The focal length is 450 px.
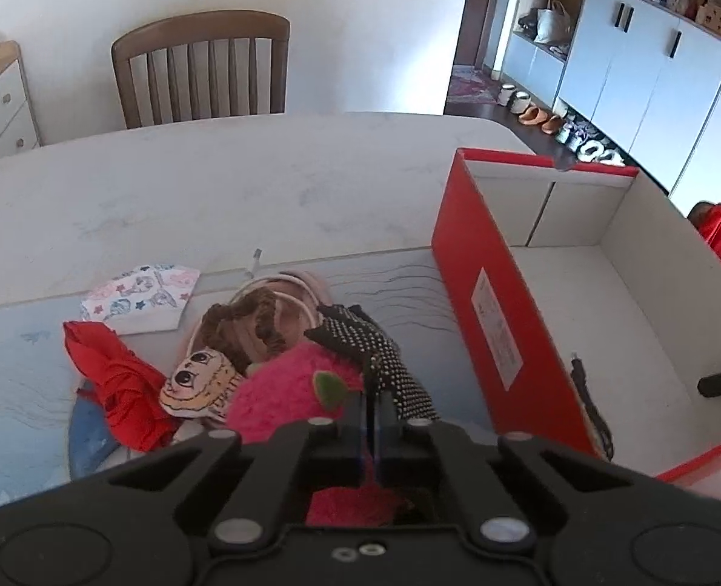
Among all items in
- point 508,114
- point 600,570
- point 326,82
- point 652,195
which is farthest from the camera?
point 508,114

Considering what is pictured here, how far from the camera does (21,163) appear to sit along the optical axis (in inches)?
17.47

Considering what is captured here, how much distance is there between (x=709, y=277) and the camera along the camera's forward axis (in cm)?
27.7

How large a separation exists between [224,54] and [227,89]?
9.4 centimetres

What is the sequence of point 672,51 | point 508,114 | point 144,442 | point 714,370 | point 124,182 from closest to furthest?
point 144,442, point 714,370, point 124,182, point 672,51, point 508,114

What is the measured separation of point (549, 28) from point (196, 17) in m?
2.205

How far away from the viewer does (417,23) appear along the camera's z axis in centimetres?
107.0

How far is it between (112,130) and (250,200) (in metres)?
0.901

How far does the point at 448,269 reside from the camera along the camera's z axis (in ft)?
1.138

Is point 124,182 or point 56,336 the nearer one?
point 56,336

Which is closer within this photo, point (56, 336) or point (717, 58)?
point (56, 336)

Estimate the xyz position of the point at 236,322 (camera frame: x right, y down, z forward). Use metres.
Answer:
(-0.076, 0.018, 0.267)

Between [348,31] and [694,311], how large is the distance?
3.536ft

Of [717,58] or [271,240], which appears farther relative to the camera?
[717,58]

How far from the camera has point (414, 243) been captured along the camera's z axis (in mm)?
396

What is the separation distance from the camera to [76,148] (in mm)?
468

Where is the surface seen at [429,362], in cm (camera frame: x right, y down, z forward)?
(4.9, 4.9, 31.1)

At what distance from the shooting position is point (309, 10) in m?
0.970

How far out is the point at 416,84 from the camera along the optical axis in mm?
1220

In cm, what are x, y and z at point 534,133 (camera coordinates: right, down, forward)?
(94.9, -87.4, 220.9)

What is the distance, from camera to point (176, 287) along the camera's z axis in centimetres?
33.1

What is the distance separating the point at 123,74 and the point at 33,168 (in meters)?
0.540

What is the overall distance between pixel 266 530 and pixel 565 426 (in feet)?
0.561
